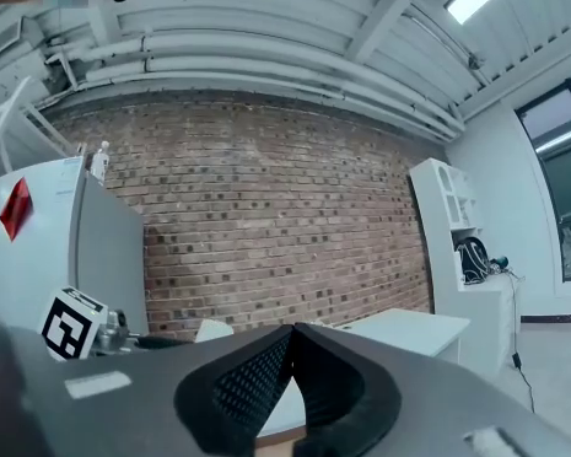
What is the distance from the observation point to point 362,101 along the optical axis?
141.2 centimetres

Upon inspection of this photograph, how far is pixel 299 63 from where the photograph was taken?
1127mm

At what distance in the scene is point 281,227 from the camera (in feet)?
3.667

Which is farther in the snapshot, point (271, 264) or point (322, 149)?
point (322, 149)

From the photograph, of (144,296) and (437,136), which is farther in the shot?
(437,136)

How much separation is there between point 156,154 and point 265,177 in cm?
71.7

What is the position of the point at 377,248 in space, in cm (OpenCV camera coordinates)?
(68.7, 14.9, 128.6)

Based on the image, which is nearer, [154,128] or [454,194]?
[154,128]

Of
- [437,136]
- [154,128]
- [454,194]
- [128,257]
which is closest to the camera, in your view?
[128,257]

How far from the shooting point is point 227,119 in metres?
1.180

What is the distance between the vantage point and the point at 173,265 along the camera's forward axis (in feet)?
2.950

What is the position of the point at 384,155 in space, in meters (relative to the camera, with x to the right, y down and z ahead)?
(0.928, -0.694, 1.550)

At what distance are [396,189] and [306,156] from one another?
873 millimetres

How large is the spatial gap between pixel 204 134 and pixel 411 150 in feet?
6.675

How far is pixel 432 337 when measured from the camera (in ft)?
2.087

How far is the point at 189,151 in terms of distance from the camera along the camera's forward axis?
105.6 centimetres

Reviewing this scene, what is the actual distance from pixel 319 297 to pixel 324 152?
1042mm

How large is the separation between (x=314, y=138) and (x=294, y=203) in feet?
1.943

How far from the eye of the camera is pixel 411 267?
4.429 feet

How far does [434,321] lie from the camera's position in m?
0.788

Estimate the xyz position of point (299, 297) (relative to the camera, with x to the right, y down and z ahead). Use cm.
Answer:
(7.8, 41.0, 104.9)

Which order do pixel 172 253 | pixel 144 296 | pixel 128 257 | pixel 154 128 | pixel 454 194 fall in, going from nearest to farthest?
pixel 128 257, pixel 144 296, pixel 172 253, pixel 154 128, pixel 454 194

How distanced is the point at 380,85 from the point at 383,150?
0.587 meters
